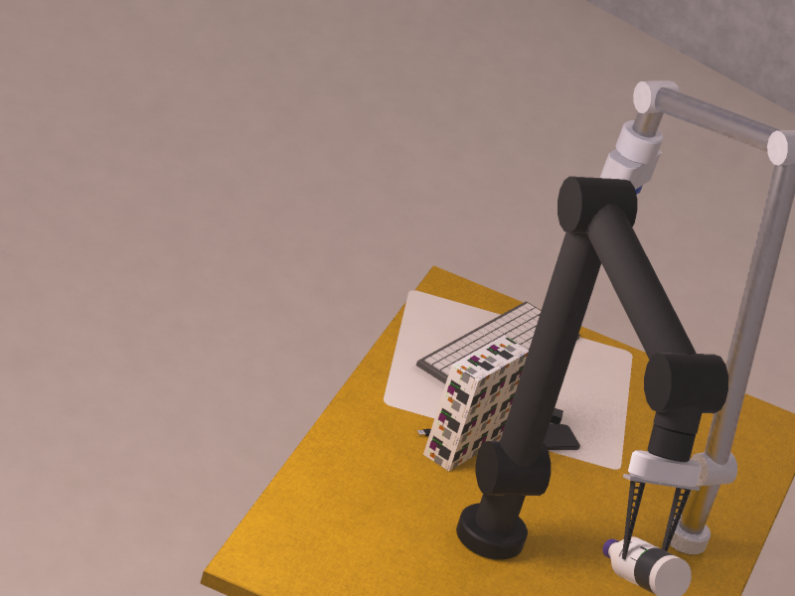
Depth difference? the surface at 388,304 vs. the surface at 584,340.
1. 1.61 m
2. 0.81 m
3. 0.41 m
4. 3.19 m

1

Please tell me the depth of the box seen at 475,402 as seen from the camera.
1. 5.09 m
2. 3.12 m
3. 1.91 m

1

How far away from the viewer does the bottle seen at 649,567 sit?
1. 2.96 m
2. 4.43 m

2

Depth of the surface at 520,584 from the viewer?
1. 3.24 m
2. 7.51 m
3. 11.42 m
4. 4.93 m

4

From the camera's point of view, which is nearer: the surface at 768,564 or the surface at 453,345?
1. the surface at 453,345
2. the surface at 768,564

1

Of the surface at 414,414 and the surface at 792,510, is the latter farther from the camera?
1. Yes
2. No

1

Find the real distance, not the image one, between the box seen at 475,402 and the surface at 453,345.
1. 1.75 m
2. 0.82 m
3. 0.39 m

3

